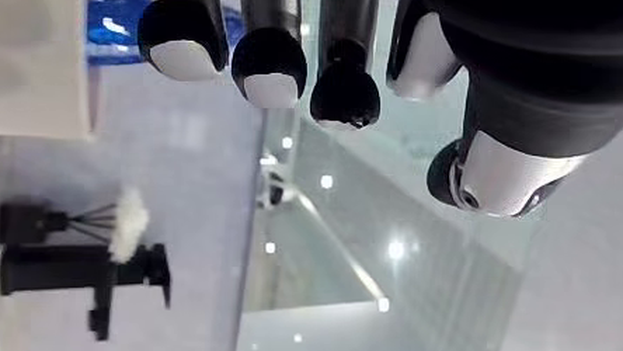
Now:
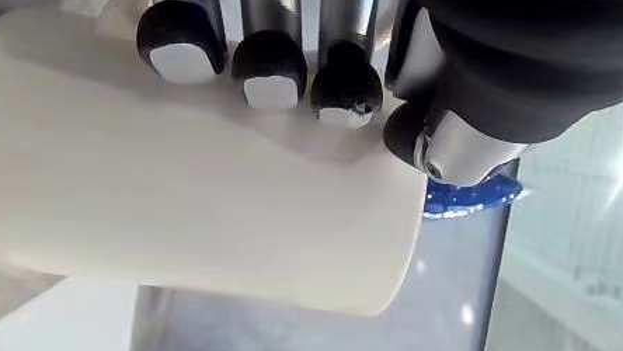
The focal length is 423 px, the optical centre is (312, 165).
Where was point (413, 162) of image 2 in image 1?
on the gripper
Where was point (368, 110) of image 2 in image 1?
moved
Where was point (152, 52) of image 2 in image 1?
on the gripper
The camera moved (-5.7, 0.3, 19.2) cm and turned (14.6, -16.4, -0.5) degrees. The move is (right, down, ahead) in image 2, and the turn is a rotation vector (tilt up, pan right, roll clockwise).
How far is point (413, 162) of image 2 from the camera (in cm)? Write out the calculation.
In image 1: it moves with the camera, so can't triangulate
Depth by eye ≈ 11.6 cm
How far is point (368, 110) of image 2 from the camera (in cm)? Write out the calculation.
In image 1: it moved, so can't triangulate
Depth by eye ≈ 11.5 cm
